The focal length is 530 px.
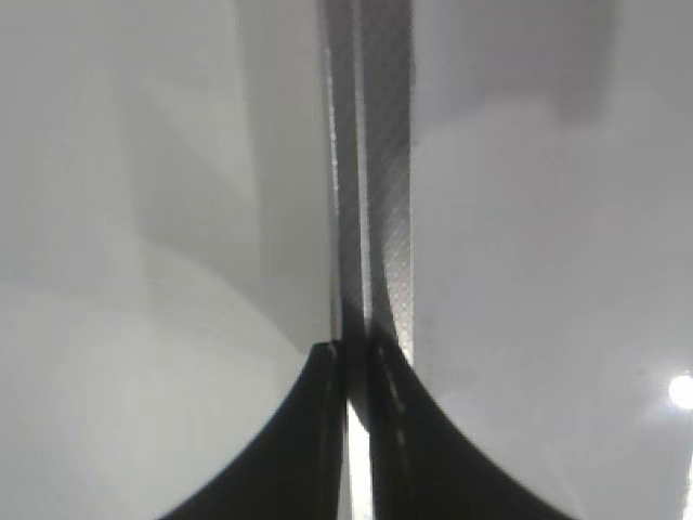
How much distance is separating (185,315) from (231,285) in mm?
15

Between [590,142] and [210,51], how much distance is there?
0.098 meters

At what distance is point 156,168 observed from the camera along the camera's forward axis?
131 millimetres

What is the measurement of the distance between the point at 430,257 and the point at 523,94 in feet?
0.154

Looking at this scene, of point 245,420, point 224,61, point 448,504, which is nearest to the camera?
point 448,504

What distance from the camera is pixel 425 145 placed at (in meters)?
0.133

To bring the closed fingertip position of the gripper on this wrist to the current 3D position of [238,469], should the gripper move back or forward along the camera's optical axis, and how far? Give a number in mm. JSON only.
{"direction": "back", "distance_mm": 48}

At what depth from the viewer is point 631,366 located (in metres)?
0.163

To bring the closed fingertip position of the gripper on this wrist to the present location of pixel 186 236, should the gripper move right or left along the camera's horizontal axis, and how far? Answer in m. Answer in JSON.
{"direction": "left", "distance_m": 0.044}

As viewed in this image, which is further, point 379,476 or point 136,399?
point 136,399

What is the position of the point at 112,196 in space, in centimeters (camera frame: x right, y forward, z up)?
(-5.8, 13.3, 1.1)

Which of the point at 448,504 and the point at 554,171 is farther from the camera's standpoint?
the point at 554,171

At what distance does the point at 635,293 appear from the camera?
155mm

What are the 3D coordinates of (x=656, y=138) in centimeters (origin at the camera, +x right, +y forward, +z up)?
(8.1, 14.1, 2.7)

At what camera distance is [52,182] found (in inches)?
5.16

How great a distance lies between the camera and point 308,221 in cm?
13.9

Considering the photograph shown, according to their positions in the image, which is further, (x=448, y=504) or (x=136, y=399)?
(x=136, y=399)

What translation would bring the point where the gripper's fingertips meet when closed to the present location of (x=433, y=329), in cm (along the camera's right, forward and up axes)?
(2.2, 3.0, 1.1)

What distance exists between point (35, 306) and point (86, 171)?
0.131 ft

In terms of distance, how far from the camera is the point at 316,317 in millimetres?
149

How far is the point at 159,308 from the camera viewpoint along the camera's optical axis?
0.472ft

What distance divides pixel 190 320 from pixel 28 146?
5.8 cm

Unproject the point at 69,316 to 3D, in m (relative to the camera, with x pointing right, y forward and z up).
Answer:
(-0.074, 0.143, -0.020)

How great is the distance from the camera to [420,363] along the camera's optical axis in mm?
153

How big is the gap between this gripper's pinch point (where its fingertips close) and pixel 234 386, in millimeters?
50

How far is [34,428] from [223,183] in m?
0.092

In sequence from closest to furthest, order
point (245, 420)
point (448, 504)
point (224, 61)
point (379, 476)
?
point (448, 504) → point (379, 476) → point (224, 61) → point (245, 420)
